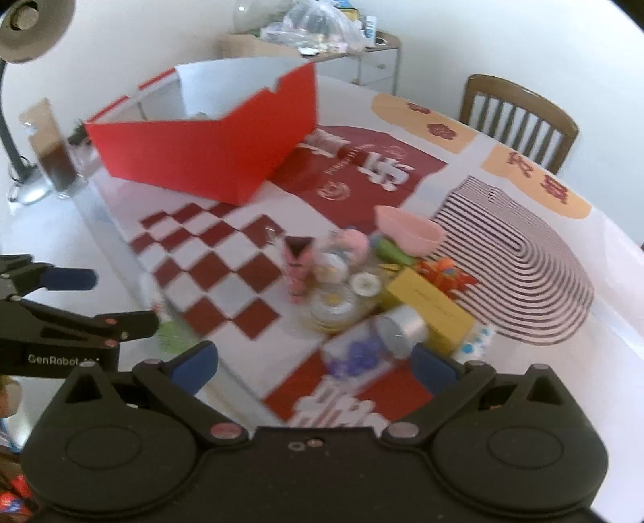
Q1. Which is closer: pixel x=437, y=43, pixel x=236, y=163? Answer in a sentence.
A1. The closer one is pixel x=236, y=163.

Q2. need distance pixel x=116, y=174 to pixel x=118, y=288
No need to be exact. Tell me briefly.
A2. Straight line: 225 mm.

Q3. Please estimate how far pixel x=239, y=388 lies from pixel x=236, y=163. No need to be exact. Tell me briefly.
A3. Around 202 mm.

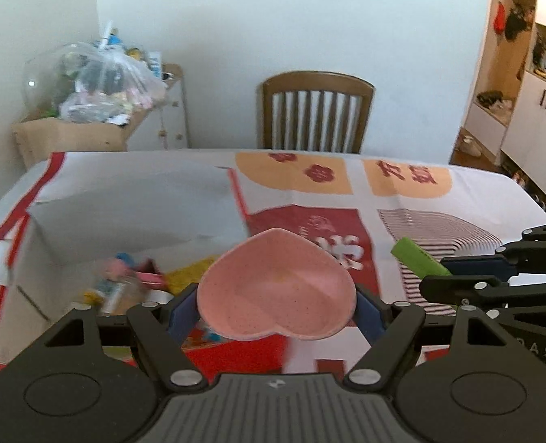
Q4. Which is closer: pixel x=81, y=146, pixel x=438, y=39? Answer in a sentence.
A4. The closer one is pixel x=81, y=146.

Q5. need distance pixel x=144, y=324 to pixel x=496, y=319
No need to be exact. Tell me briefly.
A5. Straight line: 140 mm.

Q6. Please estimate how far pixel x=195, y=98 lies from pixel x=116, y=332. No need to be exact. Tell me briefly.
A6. Around 1198 mm.

